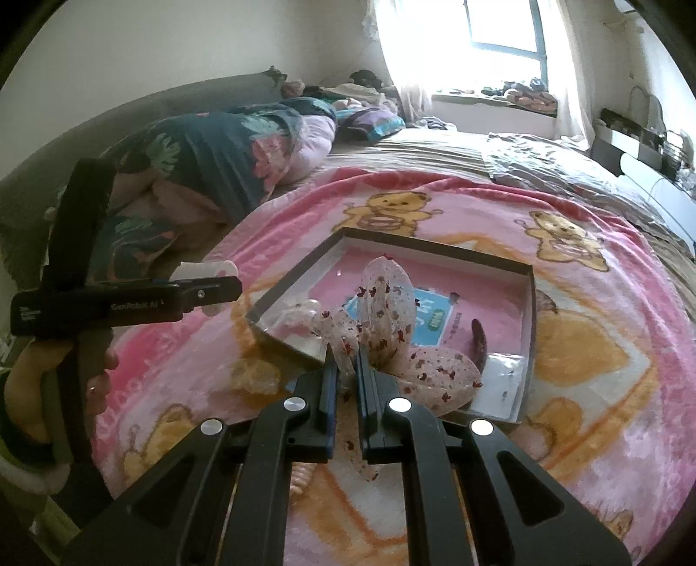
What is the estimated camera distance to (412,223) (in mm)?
484

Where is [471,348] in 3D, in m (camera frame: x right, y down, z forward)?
(0.135, 0.067, 0.258)

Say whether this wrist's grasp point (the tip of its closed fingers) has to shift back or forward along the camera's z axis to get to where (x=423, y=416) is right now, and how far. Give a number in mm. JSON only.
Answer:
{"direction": "back", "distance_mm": 59}

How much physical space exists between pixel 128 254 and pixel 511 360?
62.7 cm

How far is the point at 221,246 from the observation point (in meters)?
0.500

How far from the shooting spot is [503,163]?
72.5 centimetres

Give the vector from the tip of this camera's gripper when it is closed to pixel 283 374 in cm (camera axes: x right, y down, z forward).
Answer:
(-6.8, 5.9, 14.3)

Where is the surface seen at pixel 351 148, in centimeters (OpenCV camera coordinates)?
(3.0, -64.0, 112.6)

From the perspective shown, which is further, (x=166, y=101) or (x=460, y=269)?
(x=166, y=101)

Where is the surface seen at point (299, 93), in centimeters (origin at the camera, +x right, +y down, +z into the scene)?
(-35.1, -148.7, 165.5)

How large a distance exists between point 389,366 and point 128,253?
0.528 m

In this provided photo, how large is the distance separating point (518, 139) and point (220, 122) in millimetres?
1479

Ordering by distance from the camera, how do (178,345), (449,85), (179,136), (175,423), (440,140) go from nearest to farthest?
(175,423), (178,345), (179,136), (440,140), (449,85)

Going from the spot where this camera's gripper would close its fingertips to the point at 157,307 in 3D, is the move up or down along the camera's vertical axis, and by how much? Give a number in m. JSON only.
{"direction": "up", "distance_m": 0.025}

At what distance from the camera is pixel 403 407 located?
0.075 metres

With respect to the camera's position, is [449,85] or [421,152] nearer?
[421,152]

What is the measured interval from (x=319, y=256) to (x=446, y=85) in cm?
279.0

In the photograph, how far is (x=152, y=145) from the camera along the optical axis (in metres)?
0.390

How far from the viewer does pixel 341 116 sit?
3.801 feet

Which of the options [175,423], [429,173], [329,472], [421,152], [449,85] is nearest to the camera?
[329,472]

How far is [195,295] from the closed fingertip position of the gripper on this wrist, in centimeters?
10.5

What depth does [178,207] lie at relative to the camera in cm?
51.8

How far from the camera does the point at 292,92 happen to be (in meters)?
1.632

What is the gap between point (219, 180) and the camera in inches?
18.74

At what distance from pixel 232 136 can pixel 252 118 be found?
118 mm

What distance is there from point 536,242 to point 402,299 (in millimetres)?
405

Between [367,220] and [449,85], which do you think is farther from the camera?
[449,85]
